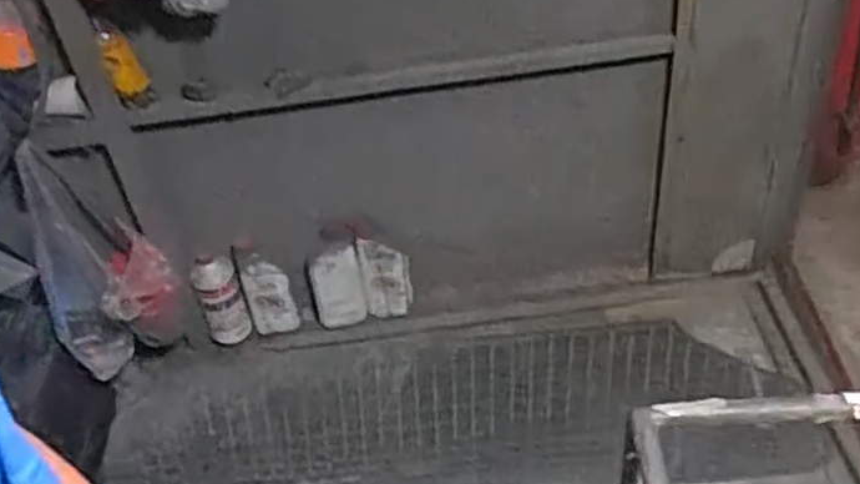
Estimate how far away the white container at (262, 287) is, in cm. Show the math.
Opposite edges: (247, 249), (274, 336)
True span ≈ 18.0 cm
Span in the image = √((274 − 247)² + (336 − 249)²) = 91 px
Focal length ≈ 860 px
Depth = focal length × true span / span in the image = 860 × 18.0 / 91 = 170.1 cm
